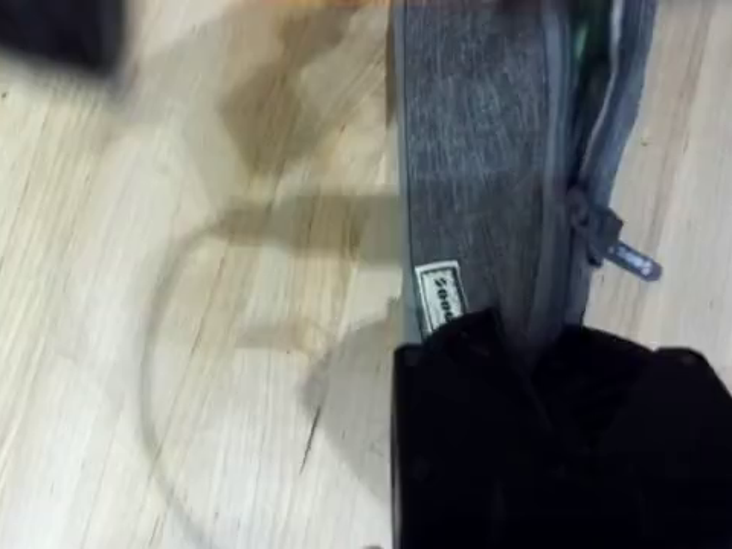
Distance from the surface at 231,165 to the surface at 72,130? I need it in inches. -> 3.3 inches
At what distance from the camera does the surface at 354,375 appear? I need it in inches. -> 10.4 inches
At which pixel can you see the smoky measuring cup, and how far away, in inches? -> can't see any smoky measuring cup
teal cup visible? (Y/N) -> N
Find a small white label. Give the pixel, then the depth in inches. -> 438,298, 8.4 inches
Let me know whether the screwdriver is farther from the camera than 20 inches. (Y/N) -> screwdriver not visible
